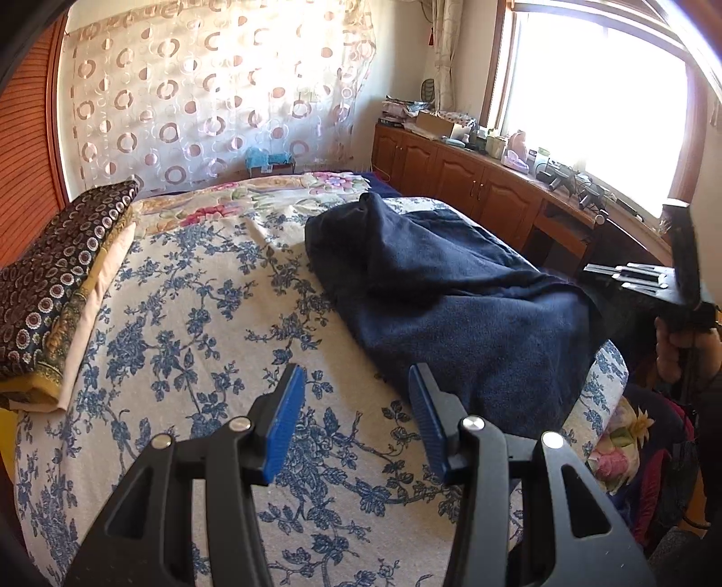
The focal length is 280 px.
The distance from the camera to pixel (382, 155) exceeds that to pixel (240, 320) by 178.7 centimeters.
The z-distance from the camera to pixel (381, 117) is 188.2 centimeters.
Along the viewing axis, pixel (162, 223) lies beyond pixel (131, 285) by 63.2 centimeters.
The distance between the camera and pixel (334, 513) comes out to 12.3 centimeters.
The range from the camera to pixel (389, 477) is 14.3 centimeters.
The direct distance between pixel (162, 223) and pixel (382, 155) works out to 172.8 centimeters.
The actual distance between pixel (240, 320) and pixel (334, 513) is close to 16.9 centimeters.
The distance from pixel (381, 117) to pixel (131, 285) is 224.3 centimeters.
